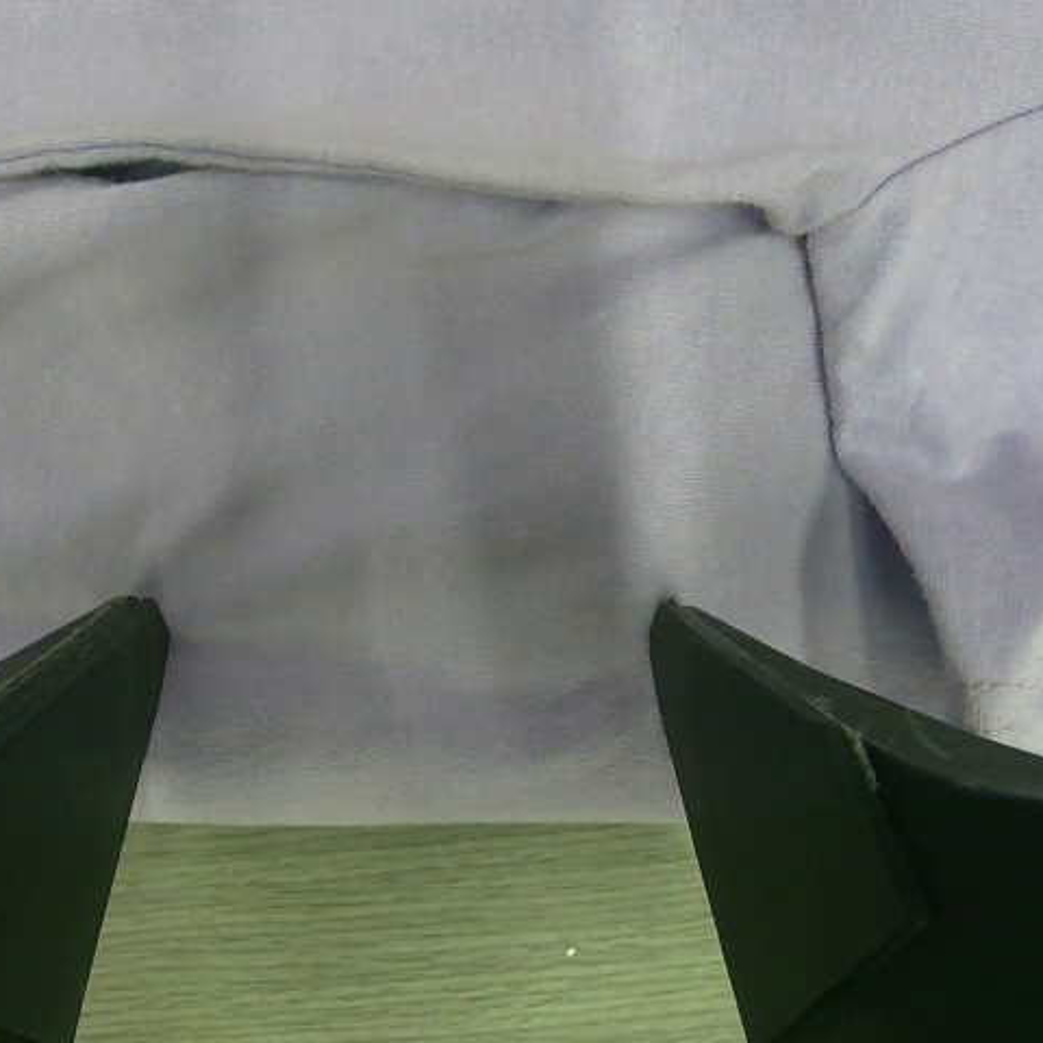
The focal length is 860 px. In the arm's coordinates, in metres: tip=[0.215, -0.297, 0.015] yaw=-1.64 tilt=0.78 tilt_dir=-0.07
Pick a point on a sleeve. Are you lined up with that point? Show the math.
Sleeve: pixel (968, 287)
Where the gripper would land, going straight down: (406, 630)
Offset right in the picture ≈ 0.089 m
Offset up in the picture ≈ 0.056 m
Picture right, in the arm's axes = (cos(yaw), sin(yaw)) = (cos(-1.64), sin(-1.64)) = (-0.069, -0.998)
Picture up, in the arm's axes = (-sin(yaw), cos(yaw)) = (0.998, -0.069)
Move = offset right × picture right + offset up × picture up = 0.089 × (-0.069, -0.998) + 0.056 × (0.998, -0.069) = (0.050, -0.093) m
New position = tip + move = (0.215, -0.297) + (0.050, -0.093) = (0.265, -0.390) m
Distance to move = √(0.050² + (-0.093)²) = 0.106 m
Lined up (within 0.02 m)? 0.106 ≥ 0.02, so no
